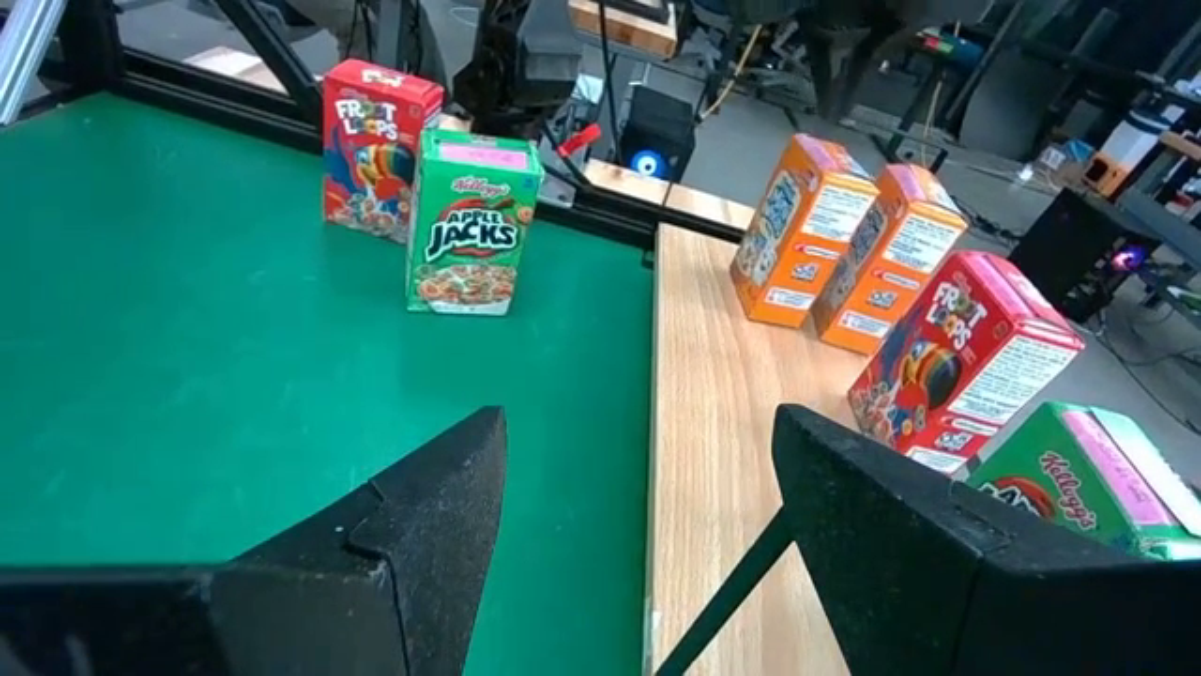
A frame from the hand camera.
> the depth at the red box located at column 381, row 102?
approximately 42.7 cm
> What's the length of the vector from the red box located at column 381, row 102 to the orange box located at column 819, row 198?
approximately 30.4 cm
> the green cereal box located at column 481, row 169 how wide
approximately 7.3 cm
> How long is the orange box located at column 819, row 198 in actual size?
approximately 13.1 cm
